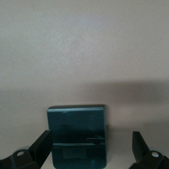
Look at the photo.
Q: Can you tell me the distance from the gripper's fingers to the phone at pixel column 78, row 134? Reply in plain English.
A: Straight-line range from the fingertips to the phone at pixel column 78, row 134: 1.8 cm.
